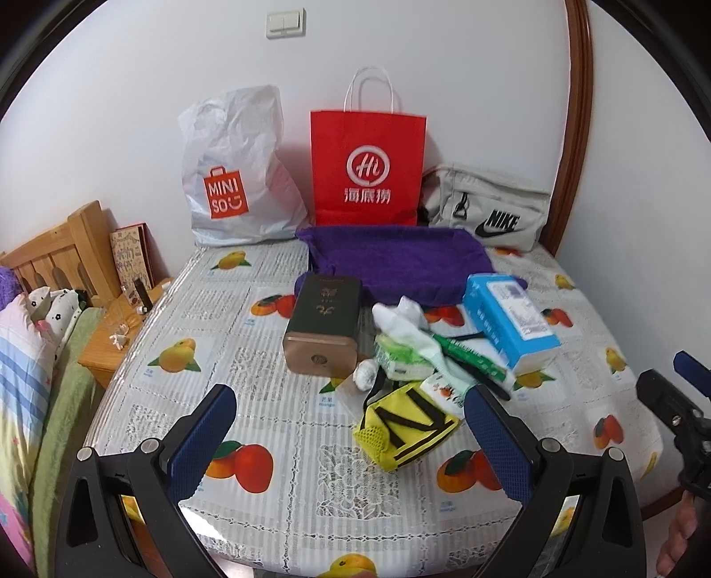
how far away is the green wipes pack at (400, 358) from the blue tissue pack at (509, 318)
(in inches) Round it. ~7 in
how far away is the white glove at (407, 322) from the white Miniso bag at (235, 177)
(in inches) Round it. ~15 in
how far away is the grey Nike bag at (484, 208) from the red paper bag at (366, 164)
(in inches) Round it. ~11 in
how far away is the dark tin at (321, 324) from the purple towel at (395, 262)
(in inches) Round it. ~10 in
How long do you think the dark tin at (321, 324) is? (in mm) close to 131 mm
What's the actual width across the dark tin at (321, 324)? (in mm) Around 78 mm, I'd say.
